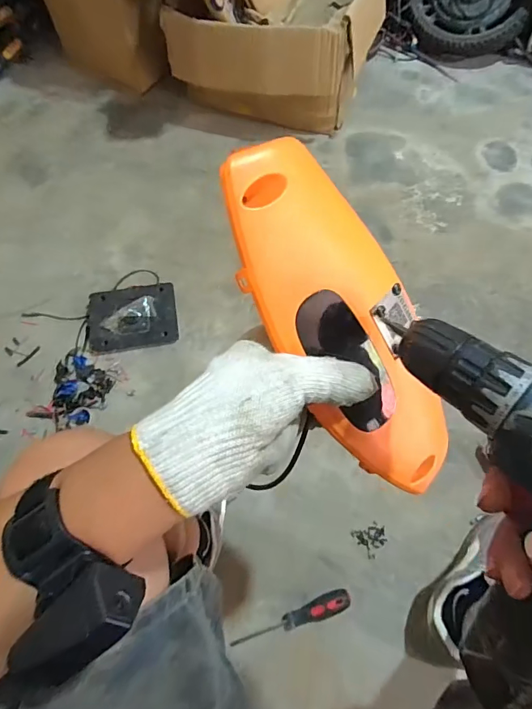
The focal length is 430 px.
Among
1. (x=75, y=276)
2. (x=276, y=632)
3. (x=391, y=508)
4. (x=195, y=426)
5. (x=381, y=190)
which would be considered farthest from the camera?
(x=381, y=190)

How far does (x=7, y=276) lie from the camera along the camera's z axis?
904 millimetres

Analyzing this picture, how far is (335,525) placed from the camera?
0.784m

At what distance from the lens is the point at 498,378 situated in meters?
0.220

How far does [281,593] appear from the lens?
0.759 m

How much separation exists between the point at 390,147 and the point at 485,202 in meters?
0.281

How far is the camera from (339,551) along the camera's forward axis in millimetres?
770

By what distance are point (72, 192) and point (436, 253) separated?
867mm

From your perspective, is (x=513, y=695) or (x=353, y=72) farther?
(x=353, y=72)

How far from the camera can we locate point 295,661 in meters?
0.696

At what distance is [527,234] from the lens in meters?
0.984

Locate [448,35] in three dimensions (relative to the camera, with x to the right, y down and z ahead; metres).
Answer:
(0.544, -0.950, 1.207)

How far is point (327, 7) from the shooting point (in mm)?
991

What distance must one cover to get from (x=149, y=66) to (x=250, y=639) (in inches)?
52.27

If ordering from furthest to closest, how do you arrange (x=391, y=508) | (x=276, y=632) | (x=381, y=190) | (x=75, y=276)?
(x=381, y=190) → (x=75, y=276) → (x=391, y=508) → (x=276, y=632)

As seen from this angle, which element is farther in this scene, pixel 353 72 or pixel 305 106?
pixel 305 106

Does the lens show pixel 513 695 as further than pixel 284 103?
No

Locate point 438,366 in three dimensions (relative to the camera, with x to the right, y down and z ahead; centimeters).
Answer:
(9.7, 0.6, 24.1)

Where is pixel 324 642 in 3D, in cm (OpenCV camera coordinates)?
(9.3, 44.7, 70.9)

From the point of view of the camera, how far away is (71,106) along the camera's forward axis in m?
1.140

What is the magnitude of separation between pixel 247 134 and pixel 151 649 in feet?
3.878

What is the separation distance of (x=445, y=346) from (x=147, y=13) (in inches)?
48.27

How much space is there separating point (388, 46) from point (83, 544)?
1.536m
